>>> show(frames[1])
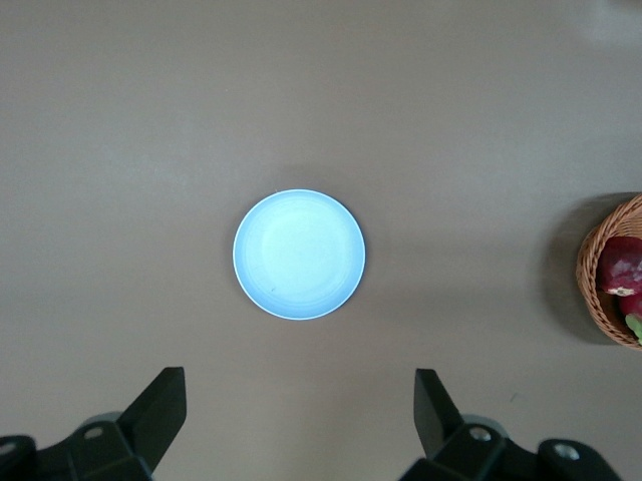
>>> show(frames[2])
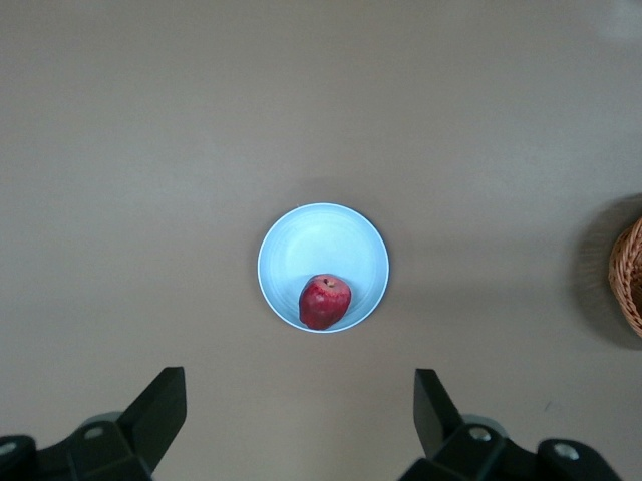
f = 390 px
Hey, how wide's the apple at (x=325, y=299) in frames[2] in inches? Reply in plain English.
About 2.7 inches.

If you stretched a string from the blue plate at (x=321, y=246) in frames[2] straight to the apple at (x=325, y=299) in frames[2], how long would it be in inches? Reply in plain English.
Best guess: 3.6 inches.

